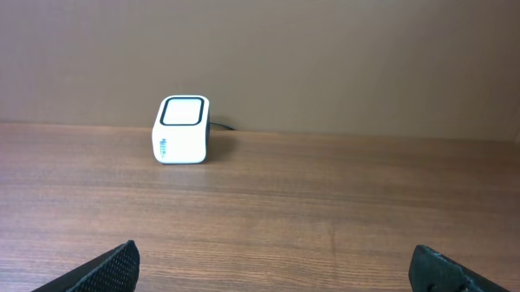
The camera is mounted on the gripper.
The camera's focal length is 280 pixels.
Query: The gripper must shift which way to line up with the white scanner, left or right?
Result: To bring the tool in line with the white scanner, nudge it left.
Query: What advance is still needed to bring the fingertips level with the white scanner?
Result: Counting only the direction the gripper points, the white scanner is ahead of the jaw tips by 390 mm.
